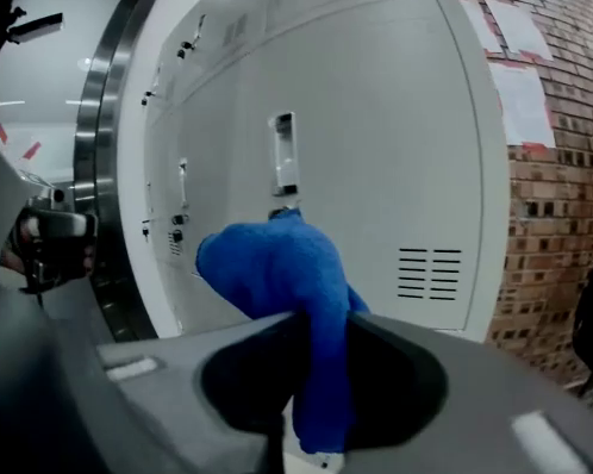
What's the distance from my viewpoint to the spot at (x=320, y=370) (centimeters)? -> Close to 9.5 centimeters.
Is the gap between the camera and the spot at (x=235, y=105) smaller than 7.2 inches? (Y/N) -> N.
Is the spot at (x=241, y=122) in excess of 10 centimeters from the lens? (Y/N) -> Y.
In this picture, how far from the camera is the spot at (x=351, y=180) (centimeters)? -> 18.3 centimeters from the camera.
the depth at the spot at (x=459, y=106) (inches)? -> Its depth is about 4.1 inches.
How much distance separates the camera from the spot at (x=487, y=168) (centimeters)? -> Its depth is about 10.4 centimeters.
